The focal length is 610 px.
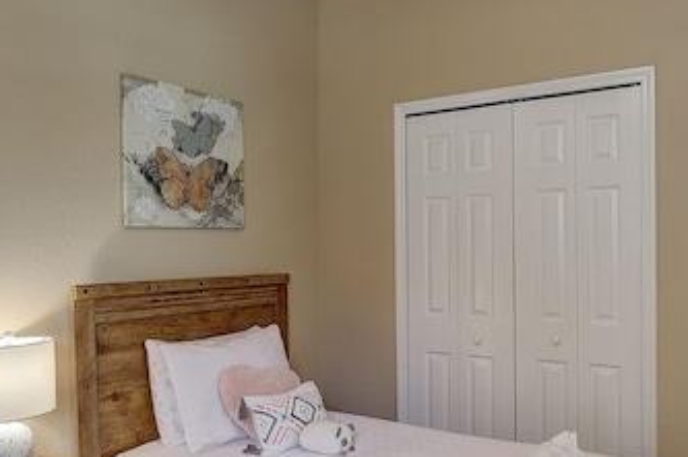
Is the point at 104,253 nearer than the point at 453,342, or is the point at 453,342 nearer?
the point at 104,253

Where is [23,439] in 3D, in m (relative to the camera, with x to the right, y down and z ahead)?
(-1.05, 0.71, 2.21)

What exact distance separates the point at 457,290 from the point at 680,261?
44.9 inches

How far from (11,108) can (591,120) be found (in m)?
2.38

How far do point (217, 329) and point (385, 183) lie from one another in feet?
3.95

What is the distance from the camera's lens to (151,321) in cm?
281

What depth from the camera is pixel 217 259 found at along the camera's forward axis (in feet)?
10.3

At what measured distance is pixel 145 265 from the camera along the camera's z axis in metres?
2.84

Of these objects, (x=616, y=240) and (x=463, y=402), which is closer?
(x=616, y=240)

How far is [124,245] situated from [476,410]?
73.6 inches

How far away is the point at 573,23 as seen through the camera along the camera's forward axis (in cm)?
284

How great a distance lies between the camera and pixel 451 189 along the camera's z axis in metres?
3.25

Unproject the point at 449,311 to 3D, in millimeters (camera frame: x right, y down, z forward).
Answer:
(582, 451, 3235)

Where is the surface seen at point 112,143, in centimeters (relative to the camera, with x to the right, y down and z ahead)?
(-93, -34, 276)

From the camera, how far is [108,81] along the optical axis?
2754mm

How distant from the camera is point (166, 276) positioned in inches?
115

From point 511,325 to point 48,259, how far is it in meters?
2.05

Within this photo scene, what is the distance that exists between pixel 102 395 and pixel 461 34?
240 centimetres

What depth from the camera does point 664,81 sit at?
8.40 ft

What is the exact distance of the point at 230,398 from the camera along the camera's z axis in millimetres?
2641

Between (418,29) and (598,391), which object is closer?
(598,391)
